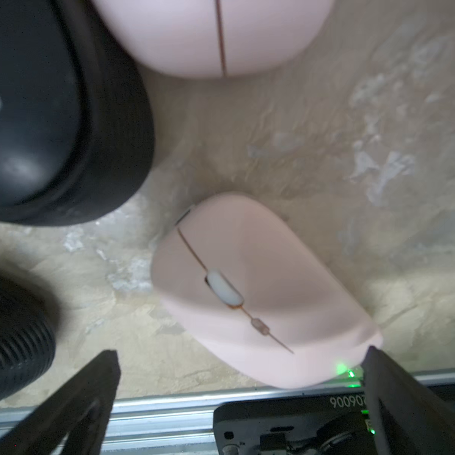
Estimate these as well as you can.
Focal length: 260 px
For the fingers to line up with the black mouse at (18, 122), the hand should shift 0.05 meters to the left.
The black mouse at (18, 122) is at a depth of 0.05 meters.
In the camera picture, the jaws need to travel toward the black mouse at (18, 122) by going up.
